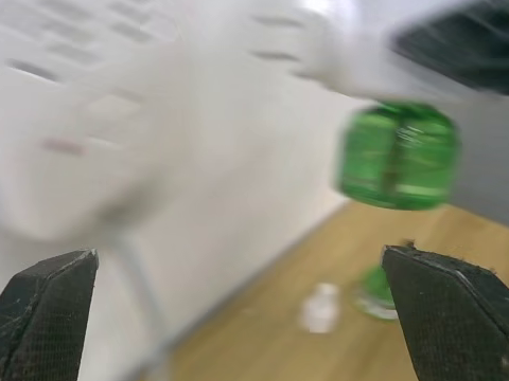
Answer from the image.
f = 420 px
> Let me know whether the bottle located at x=400, y=143 exceeds 23mm in width. Write 1 for yes and 0 for no.
1
